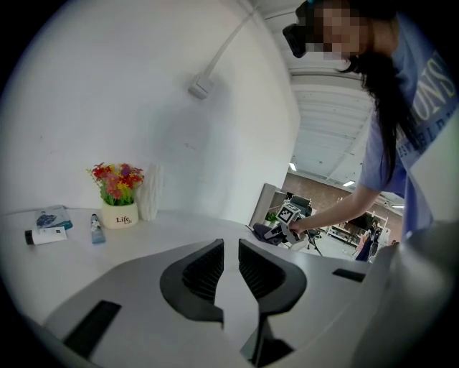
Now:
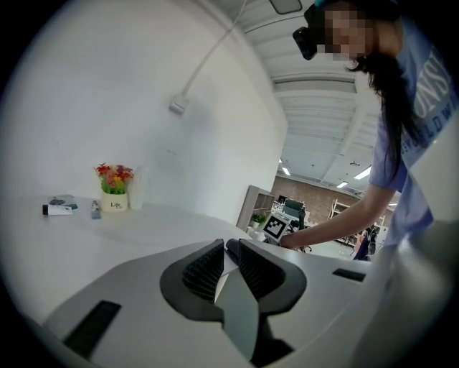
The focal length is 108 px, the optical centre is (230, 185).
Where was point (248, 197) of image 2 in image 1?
[263, 196]
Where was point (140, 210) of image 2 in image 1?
[154, 220]
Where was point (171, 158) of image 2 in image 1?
[190, 154]
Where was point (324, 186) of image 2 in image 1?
[330, 184]
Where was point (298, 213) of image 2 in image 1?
[305, 210]
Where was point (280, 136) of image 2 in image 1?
[293, 132]
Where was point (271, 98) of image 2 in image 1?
[288, 90]
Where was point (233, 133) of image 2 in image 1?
[254, 126]
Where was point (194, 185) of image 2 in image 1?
[214, 186]
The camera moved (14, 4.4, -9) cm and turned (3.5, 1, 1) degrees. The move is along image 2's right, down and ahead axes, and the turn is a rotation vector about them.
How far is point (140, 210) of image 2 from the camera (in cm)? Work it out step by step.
Match in image 1: (154, 220)
Lens distortion: too large to triangulate
Depth ≈ 42.7 cm
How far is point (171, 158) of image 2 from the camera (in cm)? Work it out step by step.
Match in image 1: (190, 154)
Lens distortion: too large to triangulate
Depth ≈ 56.7 cm
